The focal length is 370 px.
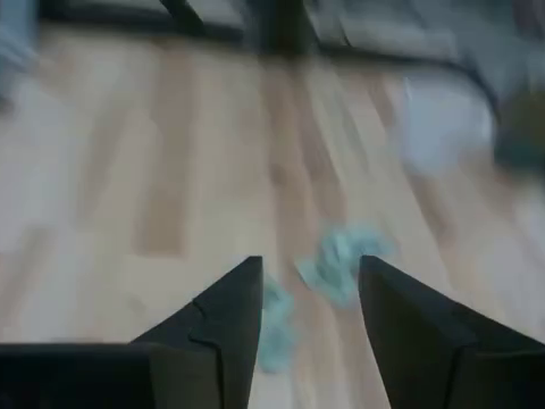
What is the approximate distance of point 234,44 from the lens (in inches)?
24.42

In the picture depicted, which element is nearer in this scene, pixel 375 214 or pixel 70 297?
pixel 70 297

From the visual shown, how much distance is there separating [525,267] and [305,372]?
288 millimetres

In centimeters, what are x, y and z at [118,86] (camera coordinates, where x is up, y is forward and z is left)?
(15.9, 49.9, 20.7)

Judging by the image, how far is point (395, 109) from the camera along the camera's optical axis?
0.586m

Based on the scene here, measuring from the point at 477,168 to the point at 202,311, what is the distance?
1.795 ft

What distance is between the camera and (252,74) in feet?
1.914

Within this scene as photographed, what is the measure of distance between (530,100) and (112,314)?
0.525 m

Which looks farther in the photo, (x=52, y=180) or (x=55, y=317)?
(x=52, y=180)

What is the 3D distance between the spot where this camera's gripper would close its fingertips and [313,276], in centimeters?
24.3

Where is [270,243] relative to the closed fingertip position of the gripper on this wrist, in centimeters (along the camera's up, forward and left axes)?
(-2.0, 25.6, 1.3)

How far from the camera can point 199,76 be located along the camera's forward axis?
55.0cm

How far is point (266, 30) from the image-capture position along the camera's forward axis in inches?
23.96

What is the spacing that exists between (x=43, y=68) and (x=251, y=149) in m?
0.309

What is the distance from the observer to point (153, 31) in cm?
60.2

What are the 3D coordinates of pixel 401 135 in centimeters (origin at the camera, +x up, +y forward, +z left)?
(9.5, 50.7, -17.8)

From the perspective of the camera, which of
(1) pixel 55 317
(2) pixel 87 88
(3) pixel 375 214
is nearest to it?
(1) pixel 55 317

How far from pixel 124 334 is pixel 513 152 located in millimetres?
514

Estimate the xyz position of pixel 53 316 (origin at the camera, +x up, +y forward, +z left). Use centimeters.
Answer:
(-8.6, 28.2, 16.7)

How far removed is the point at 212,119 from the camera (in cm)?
48.4

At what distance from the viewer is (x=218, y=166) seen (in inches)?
16.83

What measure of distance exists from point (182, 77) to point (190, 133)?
130 millimetres

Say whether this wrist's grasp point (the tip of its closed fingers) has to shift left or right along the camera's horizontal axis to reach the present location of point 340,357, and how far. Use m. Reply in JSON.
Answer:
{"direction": "right", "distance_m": 0.044}

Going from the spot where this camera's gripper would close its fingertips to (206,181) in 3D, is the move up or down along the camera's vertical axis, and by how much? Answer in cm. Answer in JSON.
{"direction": "up", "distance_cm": 4.4}

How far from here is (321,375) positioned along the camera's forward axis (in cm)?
28.7

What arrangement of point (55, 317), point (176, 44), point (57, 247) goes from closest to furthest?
point (55, 317), point (57, 247), point (176, 44)

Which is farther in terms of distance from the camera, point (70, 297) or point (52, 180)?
point (52, 180)
